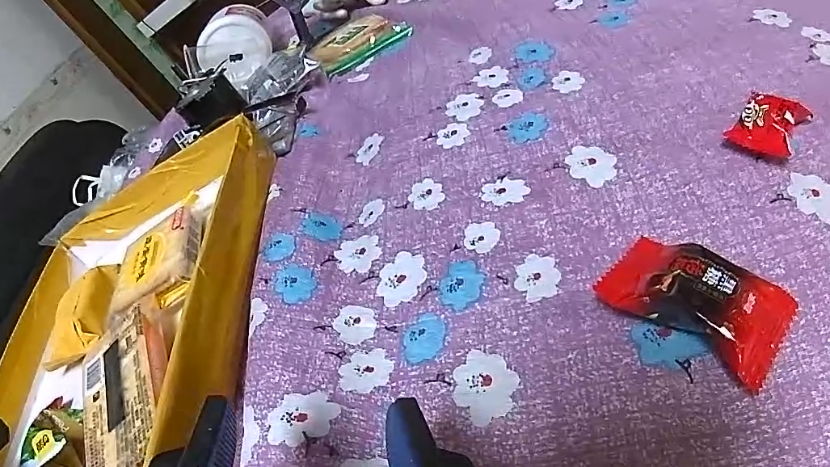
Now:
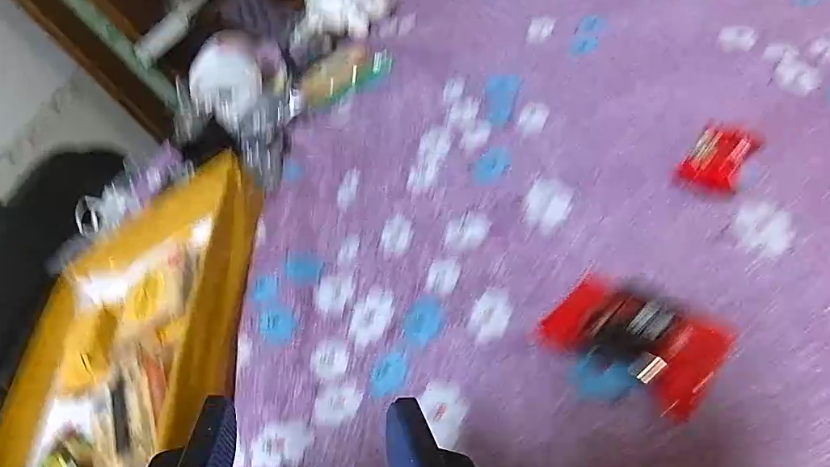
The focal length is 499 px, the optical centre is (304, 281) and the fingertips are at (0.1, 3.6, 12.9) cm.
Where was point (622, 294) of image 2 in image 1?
[682, 257]
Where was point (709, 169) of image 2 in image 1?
[757, 139]
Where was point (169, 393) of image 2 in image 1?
[173, 359]
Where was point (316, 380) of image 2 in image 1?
[340, 347]
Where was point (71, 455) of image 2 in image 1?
[60, 430]
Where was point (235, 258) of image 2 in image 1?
[246, 220]
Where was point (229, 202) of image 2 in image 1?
[239, 167]
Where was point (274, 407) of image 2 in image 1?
[293, 375]
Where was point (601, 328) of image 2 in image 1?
[662, 292]
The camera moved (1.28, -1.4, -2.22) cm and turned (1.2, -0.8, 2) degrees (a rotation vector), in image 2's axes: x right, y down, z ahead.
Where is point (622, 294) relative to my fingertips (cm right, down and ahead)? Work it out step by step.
Same point in image 1: (682, 257)
Lens distortion: too large to triangulate
Depth by eye ≈ 14.8 cm
Right of the camera ≈ 11.1 cm
Down from the camera ≈ 0.5 cm
Offset = (right, down, depth) - fingertips = (11.1, 0.5, 14.8) - (0.1, 3.6, 12.9) = (11.0, -3.1, 1.9) cm
Between the fingers? no
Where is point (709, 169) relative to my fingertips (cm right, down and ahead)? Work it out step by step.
Same point in image 1: (757, 139)
Lens distortion: too large to triangulate
Depth by eye ≈ 14.6 cm
Right of the camera ≈ 16.1 cm
Down from the camera ≈ -4.5 cm
Offset = (right, down, depth) - fingertips = (16.1, -4.5, 14.6) - (0.1, 3.6, 12.9) = (16.0, -8.1, 1.7) cm
Between the fingers? no
